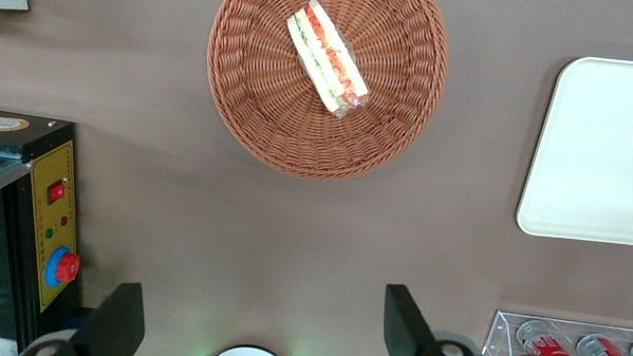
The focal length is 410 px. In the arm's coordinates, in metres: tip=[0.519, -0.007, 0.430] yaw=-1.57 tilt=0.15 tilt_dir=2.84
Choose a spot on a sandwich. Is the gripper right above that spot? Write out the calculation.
Sandwich: at (327, 58)
Going straight down, the gripper lands at: (299, 105)
Offset right in the image: about 0.034 m
Offset up in the image: about 0.067 m
Image right, in the arm's axes = (cos(yaw), sin(yaw)) = (cos(-1.57), sin(-1.57)) = (0.001, -1.000)
Image up, in the arm's axes = (-sin(yaw), cos(yaw)) = (1.000, 0.001)
Move = offset right * image right + offset up * image up = 0.034 * (0.001, -1.000) + 0.067 * (1.000, 0.001) = (0.067, -0.034) m
Goal = tip + move = (0.519, -0.007) + (0.067, -0.034) = (0.586, -0.041) m
Distance to move = sqrt(0.067^2 + (-0.034)^2) = 0.075 m
Lined up (within 0.02 m)? 0.075 >= 0.02, so no
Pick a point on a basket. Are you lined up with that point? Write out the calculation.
Basket: at (254, 79)
Going straight down, the gripper lands at: (299, 105)
Offset right in the image: about -0.061 m
Offset up in the image: about 0.035 m
Image right, in the arm's axes = (cos(yaw), sin(yaw)) = (cos(-1.57), sin(-1.57)) = (0.001, -1.000)
Image up, in the arm's axes = (-sin(yaw), cos(yaw)) = (1.000, 0.001)
Move = offset right * image right + offset up * image up = -0.061 * (0.001, -1.000) + 0.035 * (1.000, 0.001) = (0.035, 0.061) m
Goal = tip + move = (0.519, -0.007) + (0.035, 0.061) = (0.554, 0.054) m
Distance to move = sqrt(0.035^2 + 0.061^2) = 0.070 m
Lined up (within 0.02 m)? 0.070 >= 0.02, so no
